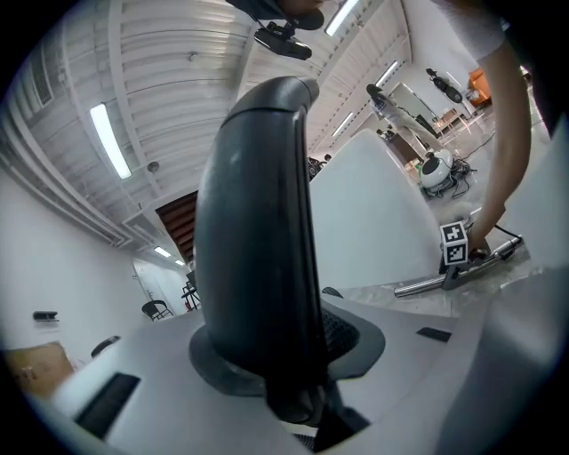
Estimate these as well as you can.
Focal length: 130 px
> Please tell me the depth of the spot at pixel column 307, row 249 as seen from the camera. (Unit: cm)
6 cm
> Please tell me the depth of the spot at pixel column 331, row 248 as seen from the camera. (Unit: cm)
65 cm
> Range to the spot at pixel column 329, row 111 in cm?
330 cm
> How distant is the spot at pixel column 329, row 111 from the spot at pixel column 180, row 191 in cm?
477 cm
> Which object, the spot at pixel column 327, row 187 or the spot at pixel column 180, row 191, has more distance to the camera?
the spot at pixel column 180, row 191
> how far is it the spot at pixel column 327, row 187 to the spot at pixel column 331, row 248
(Unit: cm)
30 cm
> Report the depth value at the spot at pixel column 184, row 197. (Unit: cm)
286 cm
